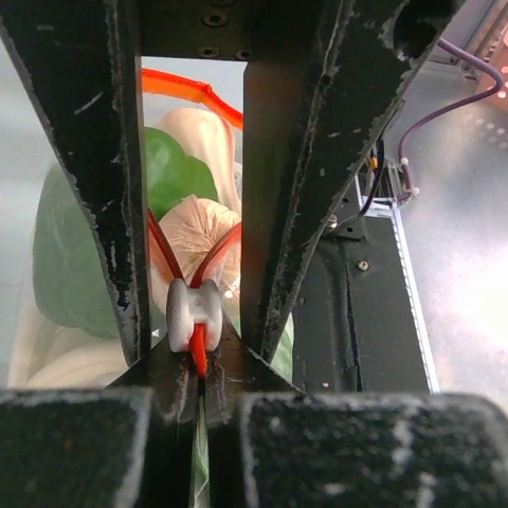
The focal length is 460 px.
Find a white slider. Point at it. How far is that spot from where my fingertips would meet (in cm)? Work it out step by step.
Where the fingertips would meet: at (204, 313), depth ≈ 14.9 cm
White slider: at (192, 304), depth ≈ 10.3 cm
Ahead = object depth − fingertip depth = 10.3 − 14.9 = -4.6 cm
Right of the fingertips ≈ -0.2 cm
Down from the fingertips ≈ -0.8 cm
Total distance = √(ahead² + right² + down²) = √((-4.6)² + (-0.2)² + (-0.8)²) = 4.7 cm
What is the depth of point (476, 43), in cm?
66.6
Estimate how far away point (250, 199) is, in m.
0.108
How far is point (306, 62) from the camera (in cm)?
6.8
